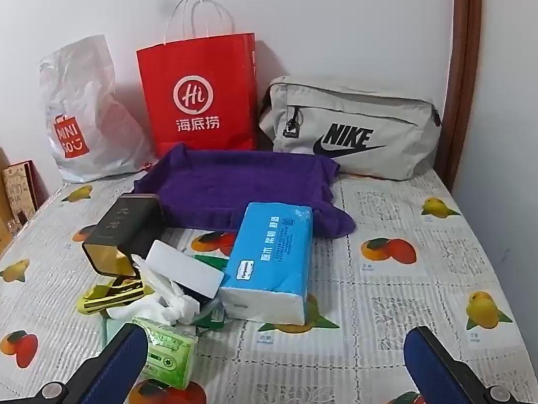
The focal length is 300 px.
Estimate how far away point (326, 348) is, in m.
0.301
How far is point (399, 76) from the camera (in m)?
0.610
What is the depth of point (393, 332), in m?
0.309
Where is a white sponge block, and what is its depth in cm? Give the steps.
Position in the image: (195, 274)
Edges: (149, 252), (219, 287)
Apparent size = √((219 − 149)² + (287 − 252)²) = 78 px
True size ≈ 8.0 cm
Distance = focal length × true size / apparent size = 300 × 8.0 / 78 = 30.8 cm
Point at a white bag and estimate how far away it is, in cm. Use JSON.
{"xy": [96, 139], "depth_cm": 52.1}
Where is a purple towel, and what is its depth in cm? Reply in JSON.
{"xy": [205, 188], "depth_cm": 55.1}
